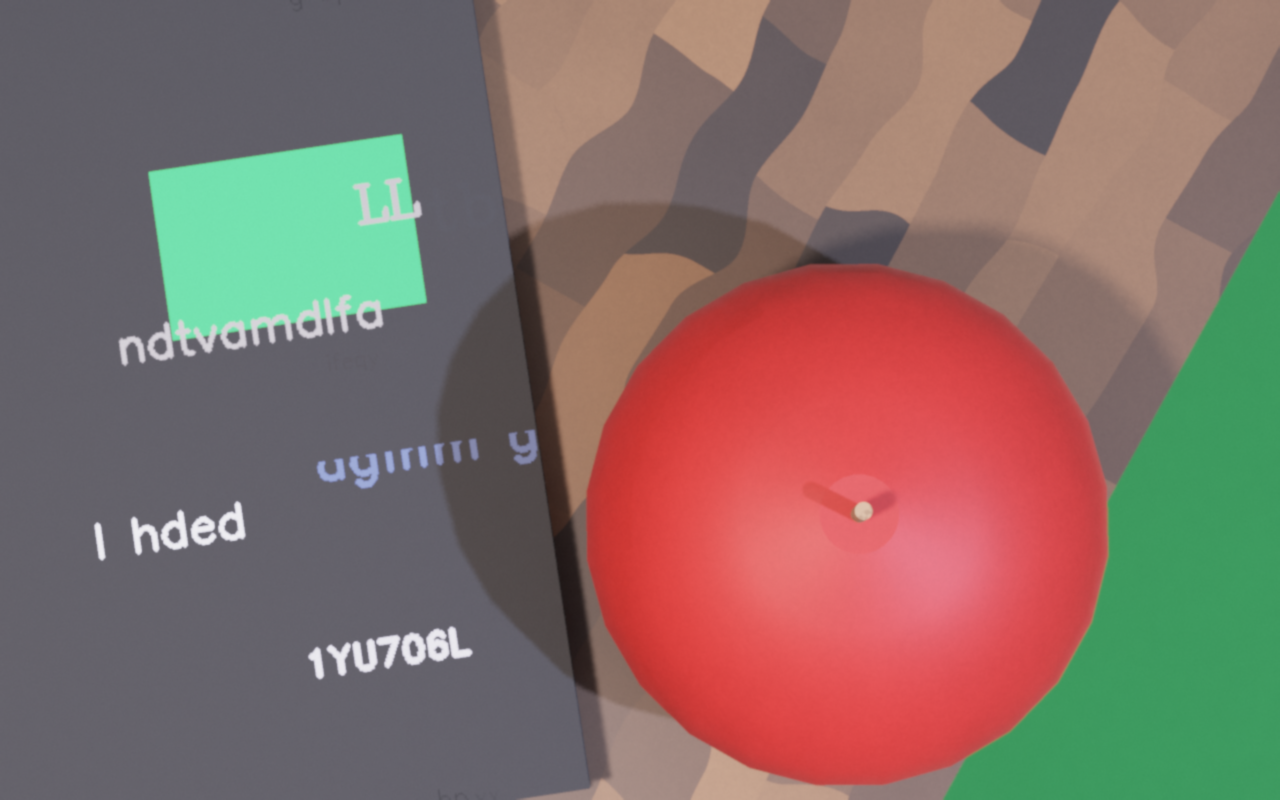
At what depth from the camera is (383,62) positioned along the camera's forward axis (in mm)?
615

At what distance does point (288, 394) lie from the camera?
0.611 metres

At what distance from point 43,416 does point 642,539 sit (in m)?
0.110

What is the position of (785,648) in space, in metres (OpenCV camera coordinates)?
(0.021, 0.036, 0.551)

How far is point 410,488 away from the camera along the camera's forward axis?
0.610 m

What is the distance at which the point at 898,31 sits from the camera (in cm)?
62.6

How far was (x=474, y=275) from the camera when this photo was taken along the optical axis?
0.612 metres

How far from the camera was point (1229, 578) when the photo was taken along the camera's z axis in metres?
1.508

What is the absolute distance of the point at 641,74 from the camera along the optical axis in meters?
0.625

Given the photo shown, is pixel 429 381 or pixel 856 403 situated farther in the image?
pixel 429 381

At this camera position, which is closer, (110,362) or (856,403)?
(856,403)

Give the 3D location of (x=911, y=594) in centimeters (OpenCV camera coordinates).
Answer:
(3.9, 2.8, 54.8)

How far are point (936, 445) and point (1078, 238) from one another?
0.282ft

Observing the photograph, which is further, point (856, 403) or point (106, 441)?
point (106, 441)

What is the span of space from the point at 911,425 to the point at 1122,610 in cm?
97.2

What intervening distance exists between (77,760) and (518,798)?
7.0 centimetres

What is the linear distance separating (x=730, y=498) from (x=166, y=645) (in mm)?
108

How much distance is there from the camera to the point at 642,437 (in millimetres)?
563

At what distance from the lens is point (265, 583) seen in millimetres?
608

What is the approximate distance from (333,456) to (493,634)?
0.125ft

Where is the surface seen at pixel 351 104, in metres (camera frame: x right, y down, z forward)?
(-0.046, -0.047, 0.614)
